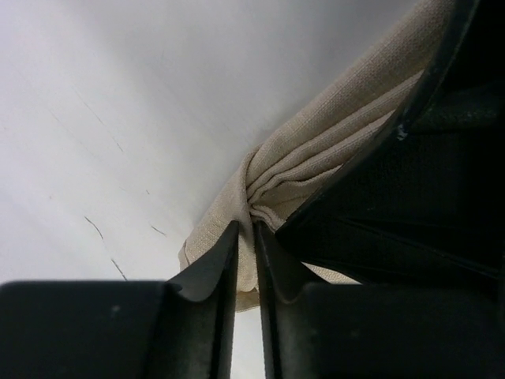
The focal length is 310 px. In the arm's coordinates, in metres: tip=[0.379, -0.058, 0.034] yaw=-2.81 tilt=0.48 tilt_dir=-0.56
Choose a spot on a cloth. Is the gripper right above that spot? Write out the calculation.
Cloth: at (286, 169)
Going straight down, the gripper lands at: (259, 205)
Gap right in the image: about 0.016 m
Gap up in the image: about 0.031 m
Image right, in the arm's axes = (cos(yaw), sin(yaw)) = (cos(-2.81), sin(-2.81)) = (-0.946, -0.326)
Image up, in the arm's axes = (-sin(yaw), cos(yaw)) = (0.326, -0.946)
Move = gap right * image right + gap up * image up = 0.016 * (-0.946, -0.326) + 0.031 * (0.326, -0.946) = (-0.005, -0.035) m
Target = tip + move = (0.379, -0.058) + (-0.005, -0.035) = (0.374, -0.093) m
Length of the move = sqrt((-0.005)^2 + (-0.035)^2) = 0.035 m
Lined up (within 0.02 m)? 0.035 >= 0.02, so no
